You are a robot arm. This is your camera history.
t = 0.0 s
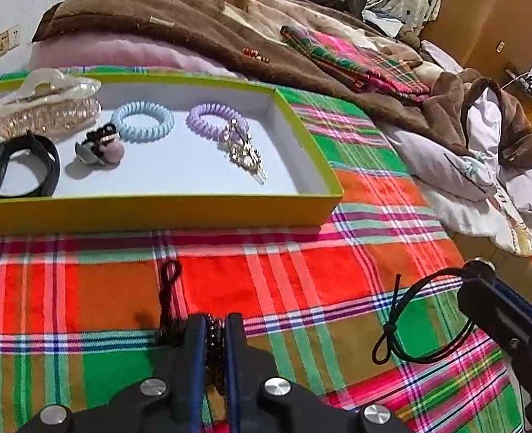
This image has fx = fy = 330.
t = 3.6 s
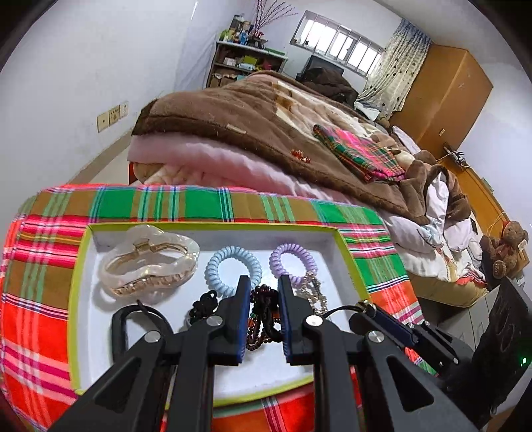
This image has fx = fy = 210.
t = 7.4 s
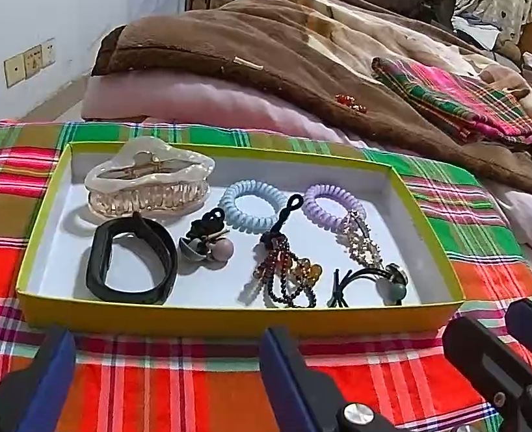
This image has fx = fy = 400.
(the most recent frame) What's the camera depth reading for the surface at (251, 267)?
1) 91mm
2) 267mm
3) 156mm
2)

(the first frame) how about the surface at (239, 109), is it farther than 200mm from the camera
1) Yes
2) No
1)

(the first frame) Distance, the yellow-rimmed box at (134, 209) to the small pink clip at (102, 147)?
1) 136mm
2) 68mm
2)

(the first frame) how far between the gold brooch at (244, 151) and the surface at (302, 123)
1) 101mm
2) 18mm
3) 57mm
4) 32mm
3)

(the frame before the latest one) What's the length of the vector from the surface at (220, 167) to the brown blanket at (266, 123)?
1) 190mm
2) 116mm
1)

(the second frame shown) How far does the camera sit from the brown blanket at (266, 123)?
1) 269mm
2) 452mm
2)

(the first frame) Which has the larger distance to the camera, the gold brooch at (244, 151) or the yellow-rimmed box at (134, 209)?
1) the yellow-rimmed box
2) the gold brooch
2)

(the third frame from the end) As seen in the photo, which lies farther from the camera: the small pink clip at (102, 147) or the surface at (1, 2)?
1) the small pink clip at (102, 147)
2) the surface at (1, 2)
2)

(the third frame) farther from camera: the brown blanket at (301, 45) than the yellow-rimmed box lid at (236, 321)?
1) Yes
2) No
1)

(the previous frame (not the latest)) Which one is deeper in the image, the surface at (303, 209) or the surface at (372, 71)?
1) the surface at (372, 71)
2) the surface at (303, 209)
1)

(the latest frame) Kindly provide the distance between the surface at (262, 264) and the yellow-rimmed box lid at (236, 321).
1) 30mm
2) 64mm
2)

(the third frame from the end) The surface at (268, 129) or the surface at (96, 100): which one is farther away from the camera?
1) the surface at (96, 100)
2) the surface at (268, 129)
2)

